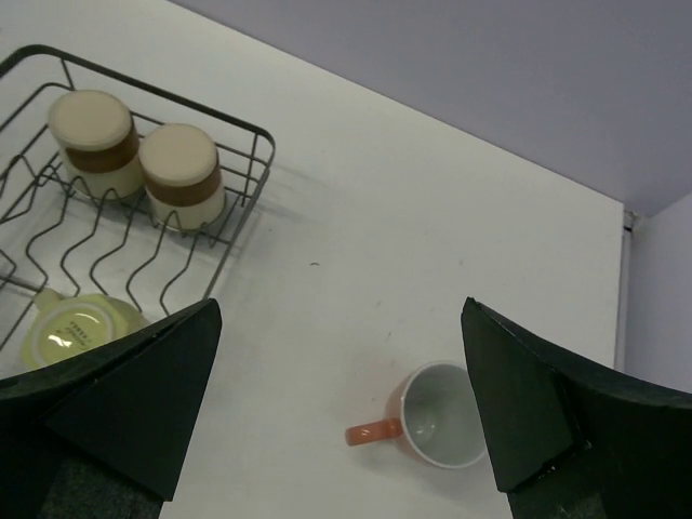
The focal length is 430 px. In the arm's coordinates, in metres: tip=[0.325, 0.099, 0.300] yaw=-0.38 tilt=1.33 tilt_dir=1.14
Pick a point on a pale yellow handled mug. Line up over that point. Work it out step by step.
Pale yellow handled mug: at (70, 327)
Going straight down, the gripper lands at: (295, 406)
Gap right in the picture: about -0.156 m
Gap up in the picture: about 0.029 m
Picture right, in the arm's axes = (cos(yaw), sin(yaw)) = (cos(-0.38), sin(-0.38)) = (0.929, -0.371)
Picture up, in the arm's axes = (-sin(yaw), cos(yaw)) = (0.371, 0.929)
Move = gap right * picture right + gap up * picture up = -0.156 * (0.929, -0.371) + 0.029 * (0.371, 0.929) = (-0.134, 0.085) m
New position = tip + move = (0.325, 0.099) + (-0.134, 0.085) = (0.191, 0.184) m
Length of the move = sqrt((-0.134)^2 + 0.085^2) = 0.159 m
Lined up before the move (within 0.02 m)? 0.159 >= 0.02, so no
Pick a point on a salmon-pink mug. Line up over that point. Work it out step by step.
Salmon-pink mug: at (430, 415)
Going straight down, the gripper lands at: (295, 406)
Gap right in the picture: about 0.134 m
Gap up in the picture: about -0.007 m
Picture right, in the arm's axes = (cos(yaw), sin(yaw)) = (cos(-0.38), sin(-0.38)) = (0.929, -0.371)
Picture up, in the arm's axes = (-sin(yaw), cos(yaw)) = (0.371, 0.929)
Move = gap right * picture right + gap up * picture up = 0.134 * (0.929, -0.371) + (-0.007) * (0.371, 0.929) = (0.122, -0.056) m
New position = tip + move = (0.325, 0.099) + (0.122, -0.056) = (0.447, 0.043) m
Length of the move = sqrt(0.122^2 + (-0.056)^2) = 0.134 m
Lined up before the move (within 0.02 m)? 0.134 >= 0.02, so no
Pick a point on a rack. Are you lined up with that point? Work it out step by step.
Rack: at (72, 242)
Going straight down, the gripper lands at: (295, 406)
Gap right in the picture: about -0.237 m
Gap up in the picture: about 0.151 m
Picture right, in the arm's axes = (cos(yaw), sin(yaw)) = (cos(-0.38), sin(-0.38)) = (0.929, -0.371)
Picture up, in the arm's axes = (-sin(yaw), cos(yaw)) = (0.371, 0.929)
Move = gap right * picture right + gap up * picture up = -0.237 * (0.929, -0.371) + 0.151 * (0.371, 0.929) = (-0.164, 0.228) m
New position = tip + move = (0.325, 0.099) + (-0.164, 0.228) = (0.161, 0.327) m
Length of the move = sqrt((-0.164)^2 + 0.228^2) = 0.281 m
Lined up (within 0.02 m)? 0.281 >= 0.02, so no
